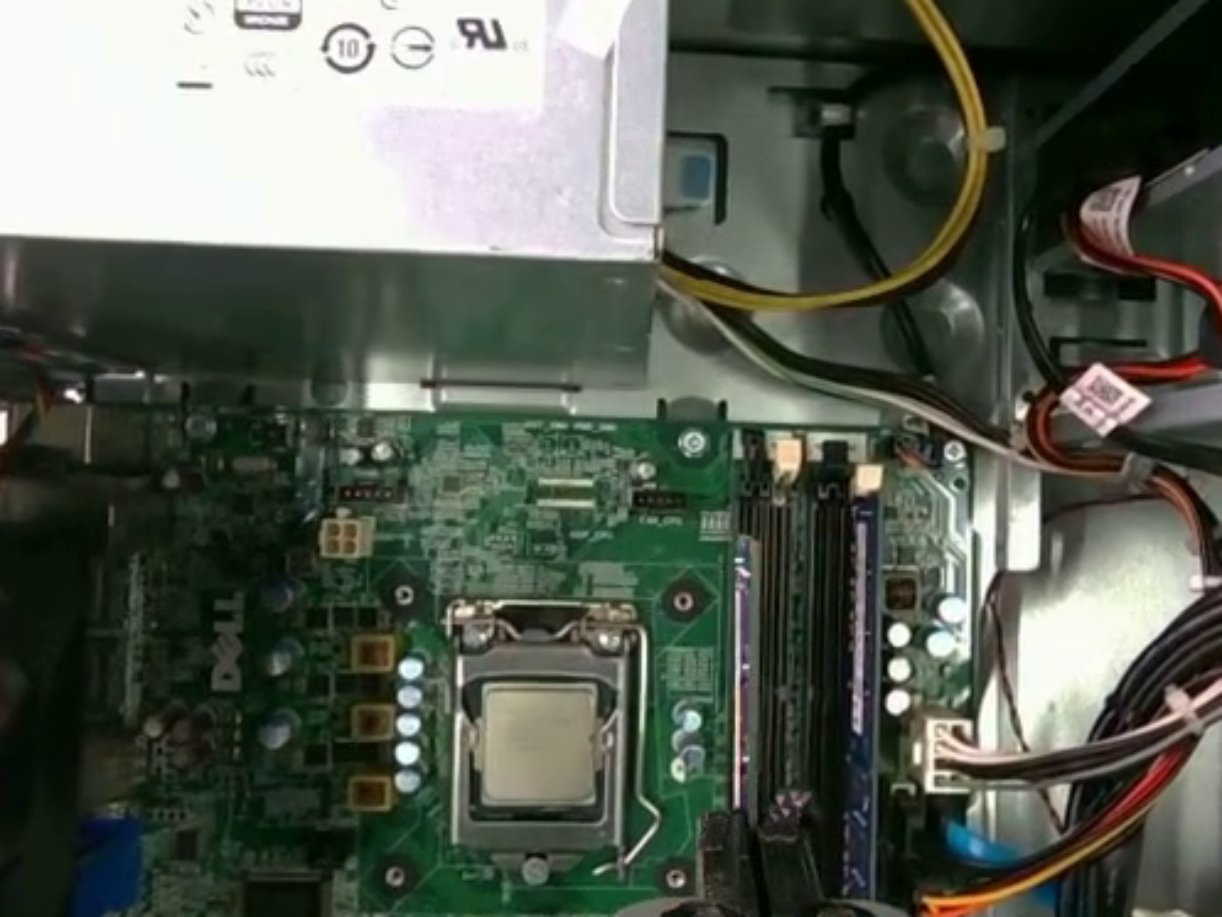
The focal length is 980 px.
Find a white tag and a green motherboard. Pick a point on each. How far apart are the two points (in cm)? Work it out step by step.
White tag: at (1102, 399), depth ≈ 20.1 cm
Green motherboard: at (650, 532), depth ≈ 26.7 cm
Offset in the image plane ≈ 10.1 cm
Depth offset = 26.7 - 20.1 = 6.6 cm
Straight-line distance = sqrt(offset in the image plane^2 + depth offset^2) = sqrt(10.1^2 + 6.6^2) = 12.1 cm
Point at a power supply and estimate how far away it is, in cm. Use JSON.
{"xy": [232, 114], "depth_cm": 12.3}
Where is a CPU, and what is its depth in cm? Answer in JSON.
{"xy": [542, 743], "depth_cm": 25.7}
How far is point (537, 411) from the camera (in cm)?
27.1
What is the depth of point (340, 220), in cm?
12.4
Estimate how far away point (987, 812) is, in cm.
27.8
